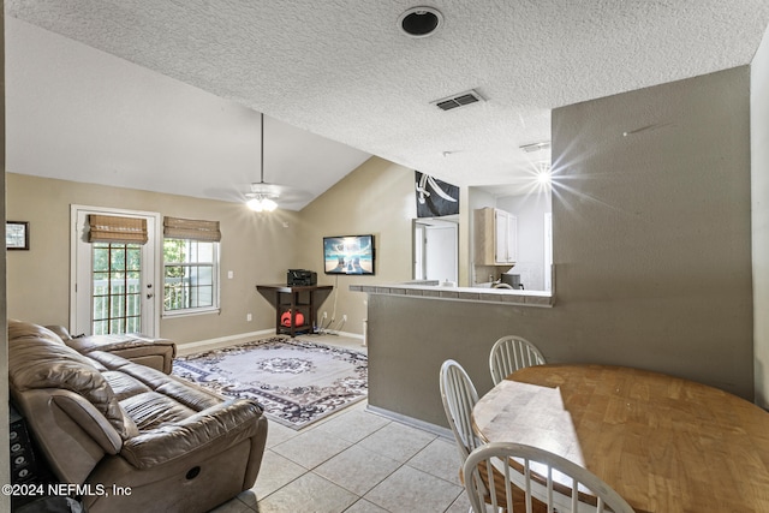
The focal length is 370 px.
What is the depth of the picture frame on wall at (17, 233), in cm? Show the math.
Endpoints: (17, 221), (17, 250)
True span ≈ 32.6 cm
Span in the image = 250 - 221 = 29 px
Distance from the camera = focal length · true span / span in the image = 370 · 32.6 / 29 = 415.9 cm
